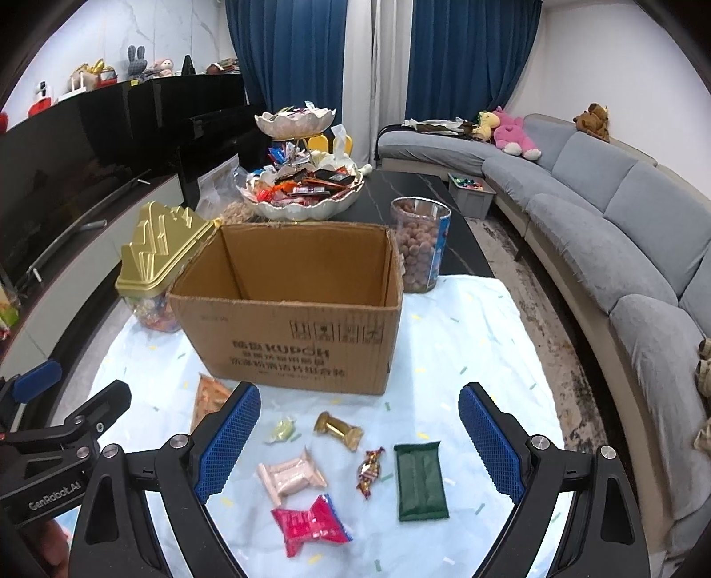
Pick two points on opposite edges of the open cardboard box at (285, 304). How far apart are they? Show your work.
True size ≈ 20.4 cm
Endpoints: (279, 387), (291, 223)
Size in the image = √((291 - 279)² + (387 - 223)²) = 164 px
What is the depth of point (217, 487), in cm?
6.5
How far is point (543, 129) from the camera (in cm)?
156.6
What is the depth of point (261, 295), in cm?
40.8
